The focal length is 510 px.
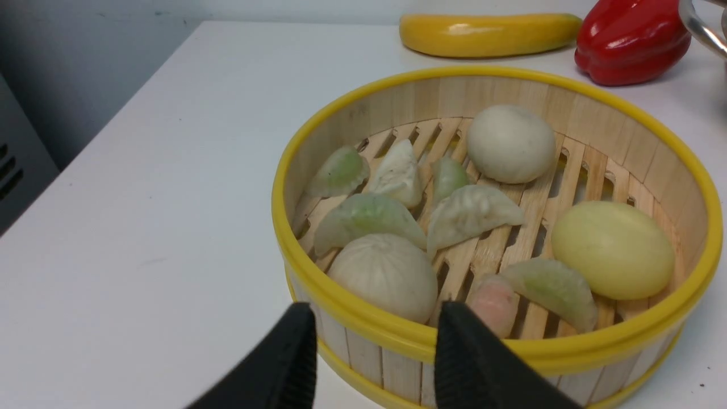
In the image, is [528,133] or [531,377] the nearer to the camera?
[531,377]

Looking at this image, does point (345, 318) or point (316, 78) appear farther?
point (316, 78)

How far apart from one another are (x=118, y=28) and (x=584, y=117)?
52.6 cm

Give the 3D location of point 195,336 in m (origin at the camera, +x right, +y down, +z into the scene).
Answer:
(-0.088, 0.065, 0.267)

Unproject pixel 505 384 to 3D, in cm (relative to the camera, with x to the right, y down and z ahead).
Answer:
(2.2, 2.7, 8.0)

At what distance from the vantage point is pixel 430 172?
324 millimetres

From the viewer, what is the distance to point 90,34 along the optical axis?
60.6 centimetres

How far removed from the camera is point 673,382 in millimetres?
240

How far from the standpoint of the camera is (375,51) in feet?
1.647

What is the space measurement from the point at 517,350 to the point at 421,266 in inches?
2.41

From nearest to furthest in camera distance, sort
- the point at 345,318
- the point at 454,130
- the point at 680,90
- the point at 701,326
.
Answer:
the point at 345,318 < the point at 701,326 < the point at 454,130 < the point at 680,90

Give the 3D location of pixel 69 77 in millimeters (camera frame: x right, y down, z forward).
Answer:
(-374, -169, 651)

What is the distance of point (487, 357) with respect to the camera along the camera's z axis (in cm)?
8.9

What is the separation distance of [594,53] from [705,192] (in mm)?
210

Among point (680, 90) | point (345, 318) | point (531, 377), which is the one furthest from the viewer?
point (680, 90)

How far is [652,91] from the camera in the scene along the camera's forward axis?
432mm

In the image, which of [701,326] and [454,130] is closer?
[701,326]

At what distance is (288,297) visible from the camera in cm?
28.4

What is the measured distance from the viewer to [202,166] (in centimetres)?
37.5

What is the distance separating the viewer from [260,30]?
549mm

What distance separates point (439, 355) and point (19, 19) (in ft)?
2.283

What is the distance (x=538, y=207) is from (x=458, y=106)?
10.2 centimetres

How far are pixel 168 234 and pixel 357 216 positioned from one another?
134 mm
